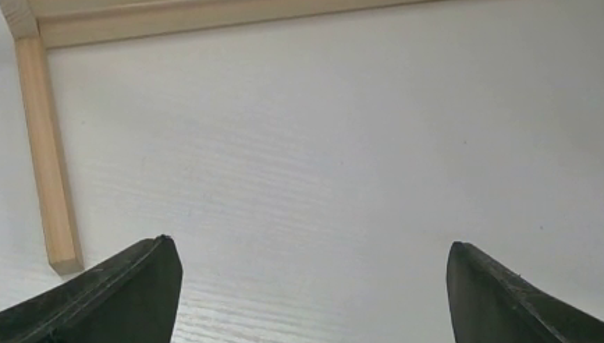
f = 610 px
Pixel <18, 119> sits 32 cm from the camera.
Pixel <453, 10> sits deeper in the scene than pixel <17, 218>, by 10 cm.
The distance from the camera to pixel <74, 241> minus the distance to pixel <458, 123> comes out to -9 cm.
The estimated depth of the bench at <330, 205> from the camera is 34 cm.
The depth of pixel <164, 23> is 35 cm.
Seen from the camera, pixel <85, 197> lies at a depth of 31 cm.
